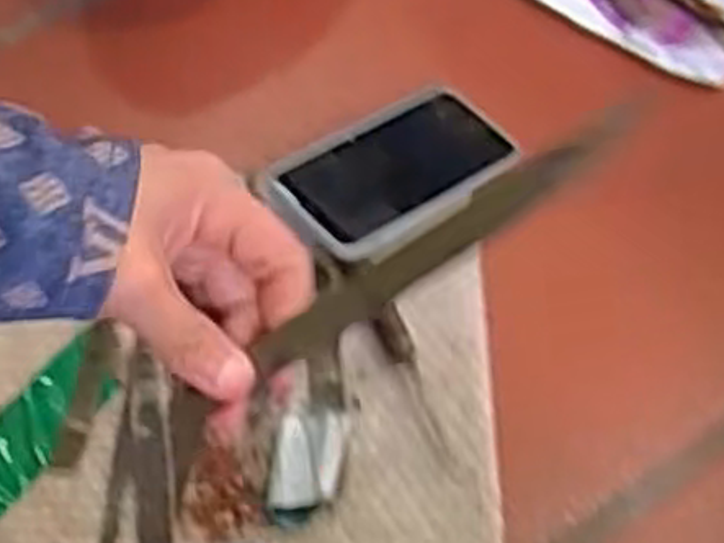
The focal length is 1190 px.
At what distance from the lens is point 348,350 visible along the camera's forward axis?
690mm

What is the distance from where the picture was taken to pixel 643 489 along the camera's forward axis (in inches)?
26.19

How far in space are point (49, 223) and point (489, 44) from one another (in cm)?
54.9

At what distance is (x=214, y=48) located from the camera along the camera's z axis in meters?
0.86

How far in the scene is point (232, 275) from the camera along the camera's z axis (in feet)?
1.30

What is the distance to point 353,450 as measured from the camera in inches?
25.60

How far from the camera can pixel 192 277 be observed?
39.6 cm

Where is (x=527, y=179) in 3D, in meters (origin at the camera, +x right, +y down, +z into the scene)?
(0.049, -0.027, 0.376)

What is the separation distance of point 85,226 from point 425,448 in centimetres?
35.1

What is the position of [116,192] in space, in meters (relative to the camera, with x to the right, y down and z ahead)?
(-0.073, -0.023, 0.351)

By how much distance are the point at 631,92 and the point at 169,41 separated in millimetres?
317

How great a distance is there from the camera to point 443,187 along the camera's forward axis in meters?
0.75

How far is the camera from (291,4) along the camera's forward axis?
87.4 centimetres

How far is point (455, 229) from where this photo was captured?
0.38m

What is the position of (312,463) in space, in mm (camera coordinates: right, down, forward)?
(-26, 102, 628)
